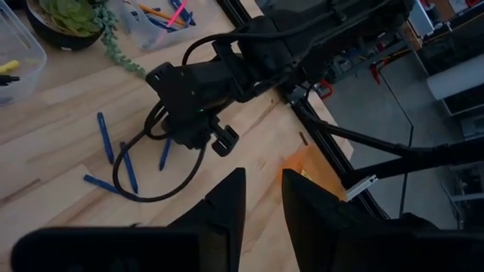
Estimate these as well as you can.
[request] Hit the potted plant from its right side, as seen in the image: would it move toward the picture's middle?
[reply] no
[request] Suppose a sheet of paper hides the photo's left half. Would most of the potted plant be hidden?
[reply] yes
